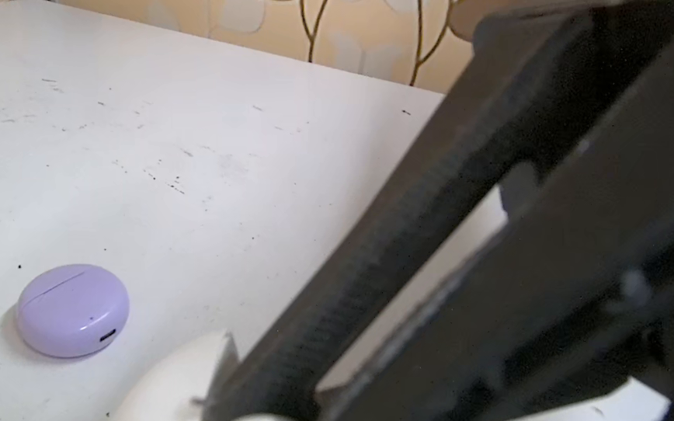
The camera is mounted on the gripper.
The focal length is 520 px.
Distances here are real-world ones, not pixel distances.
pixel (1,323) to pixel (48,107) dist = 9.7 inches
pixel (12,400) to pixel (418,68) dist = 23.5 inches
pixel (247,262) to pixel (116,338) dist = 3.5 inches
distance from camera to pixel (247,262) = 12.2 inches
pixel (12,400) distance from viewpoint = 8.1 inches
